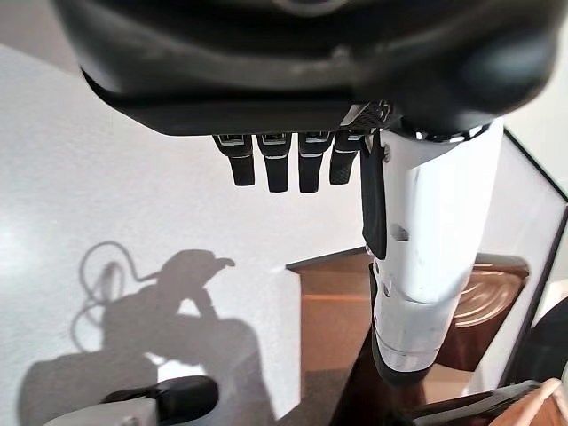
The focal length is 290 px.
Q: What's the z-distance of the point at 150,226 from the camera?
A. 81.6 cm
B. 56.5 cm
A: B
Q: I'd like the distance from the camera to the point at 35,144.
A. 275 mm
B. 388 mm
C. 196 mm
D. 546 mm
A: D
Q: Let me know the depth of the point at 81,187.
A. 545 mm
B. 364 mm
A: A
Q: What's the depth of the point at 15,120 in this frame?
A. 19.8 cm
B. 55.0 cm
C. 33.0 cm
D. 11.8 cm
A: B
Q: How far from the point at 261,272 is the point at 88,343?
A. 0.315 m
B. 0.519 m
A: A
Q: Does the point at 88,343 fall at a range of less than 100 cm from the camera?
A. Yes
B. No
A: A
